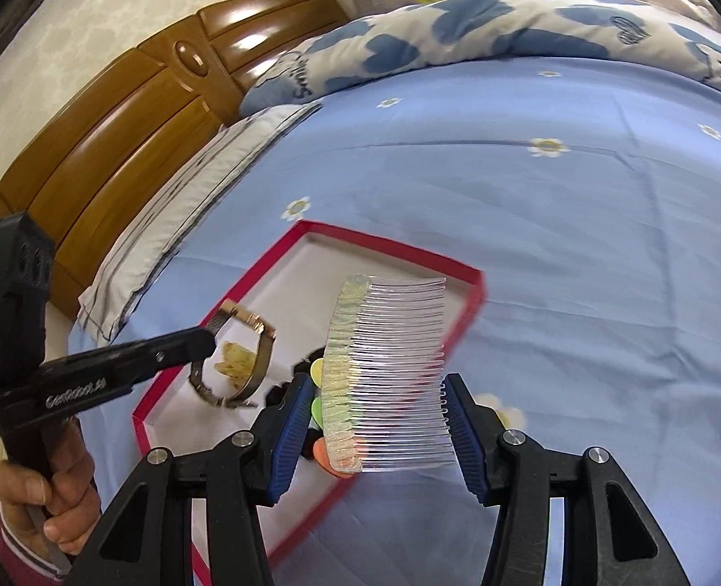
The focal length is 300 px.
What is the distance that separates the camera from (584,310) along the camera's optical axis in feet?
0.528

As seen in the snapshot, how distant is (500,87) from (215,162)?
592mm

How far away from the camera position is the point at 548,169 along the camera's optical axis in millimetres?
245

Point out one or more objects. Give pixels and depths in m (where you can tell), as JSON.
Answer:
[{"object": "shallow red-rimmed tray", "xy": [409, 249], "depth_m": 0.231}, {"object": "rumpled heart-print quilt", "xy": [468, 27]}, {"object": "bed", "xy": [591, 239], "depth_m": 0.184}, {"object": "striped pillow", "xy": [180, 219], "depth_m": 0.523}]

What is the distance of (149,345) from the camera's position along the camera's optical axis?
0.137 m

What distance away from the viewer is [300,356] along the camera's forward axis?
0.774ft

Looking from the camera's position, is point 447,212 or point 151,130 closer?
point 447,212

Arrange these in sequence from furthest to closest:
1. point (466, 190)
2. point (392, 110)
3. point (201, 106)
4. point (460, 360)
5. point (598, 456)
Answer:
1. point (201, 106)
2. point (392, 110)
3. point (466, 190)
4. point (460, 360)
5. point (598, 456)

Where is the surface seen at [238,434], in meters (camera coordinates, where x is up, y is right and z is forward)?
(-0.040, -0.036, 0.076)

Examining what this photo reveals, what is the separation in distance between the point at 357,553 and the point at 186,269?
45.5 cm

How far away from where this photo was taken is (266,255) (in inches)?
11.99

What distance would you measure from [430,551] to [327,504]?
6.4cm

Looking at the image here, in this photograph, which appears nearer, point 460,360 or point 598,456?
point 598,456

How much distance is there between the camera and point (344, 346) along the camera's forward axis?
0.416 feet

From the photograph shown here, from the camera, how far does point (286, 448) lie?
80mm

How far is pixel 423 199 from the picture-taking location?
0.958ft

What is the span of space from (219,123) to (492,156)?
38.04 inches

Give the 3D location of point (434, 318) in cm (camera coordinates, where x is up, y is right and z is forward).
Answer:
(-1.2, 3.4, 13.5)
